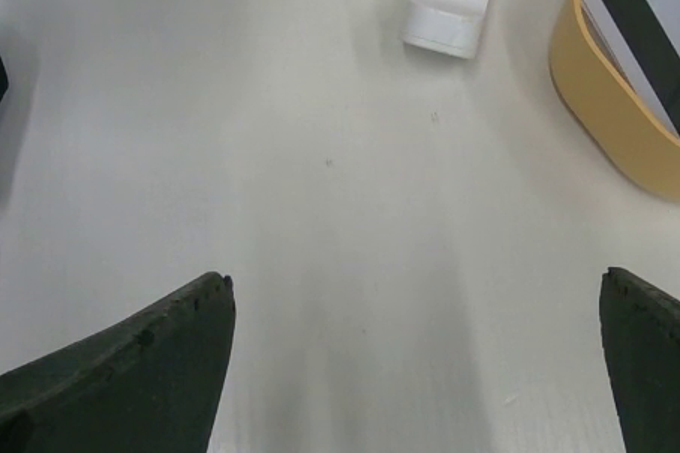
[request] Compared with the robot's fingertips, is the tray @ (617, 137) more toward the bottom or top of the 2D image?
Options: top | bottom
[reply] top
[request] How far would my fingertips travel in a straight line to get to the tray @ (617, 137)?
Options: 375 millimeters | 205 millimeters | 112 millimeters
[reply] 112 millimeters
